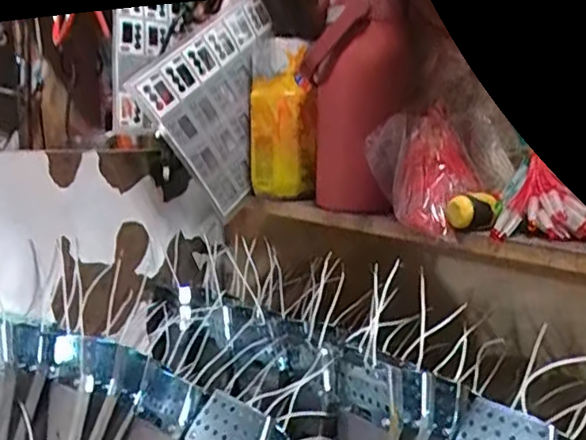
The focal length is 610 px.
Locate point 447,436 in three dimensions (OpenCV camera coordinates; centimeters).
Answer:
(11.8, 16.5, 46.5)

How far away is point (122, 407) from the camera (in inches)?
21.23

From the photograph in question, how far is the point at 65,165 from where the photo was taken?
1.961 ft

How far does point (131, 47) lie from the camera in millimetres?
685

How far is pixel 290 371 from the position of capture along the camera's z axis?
1.838 ft

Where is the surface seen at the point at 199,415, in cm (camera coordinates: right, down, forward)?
(-7.4, 15.7, 48.7)

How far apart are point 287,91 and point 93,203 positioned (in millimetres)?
254

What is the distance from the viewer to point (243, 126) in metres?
0.670

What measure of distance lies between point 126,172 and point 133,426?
0.854ft

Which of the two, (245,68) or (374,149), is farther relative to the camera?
(245,68)

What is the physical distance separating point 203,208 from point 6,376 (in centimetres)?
27.1

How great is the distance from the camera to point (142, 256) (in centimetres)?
68.8

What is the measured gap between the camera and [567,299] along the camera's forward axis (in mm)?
684

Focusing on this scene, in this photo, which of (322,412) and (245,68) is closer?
(322,412)

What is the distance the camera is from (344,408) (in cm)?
50.5

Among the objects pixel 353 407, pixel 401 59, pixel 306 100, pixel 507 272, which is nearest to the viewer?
pixel 353 407

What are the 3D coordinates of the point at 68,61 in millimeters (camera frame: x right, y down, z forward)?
(-332, -235, 902)

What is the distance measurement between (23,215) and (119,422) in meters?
0.266

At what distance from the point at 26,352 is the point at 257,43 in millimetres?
385

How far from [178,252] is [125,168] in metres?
0.122

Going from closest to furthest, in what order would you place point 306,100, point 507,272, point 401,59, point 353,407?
point 353,407, point 401,59, point 306,100, point 507,272

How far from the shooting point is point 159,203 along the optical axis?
68.1 centimetres

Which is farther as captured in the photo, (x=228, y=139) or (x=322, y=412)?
(x=228, y=139)
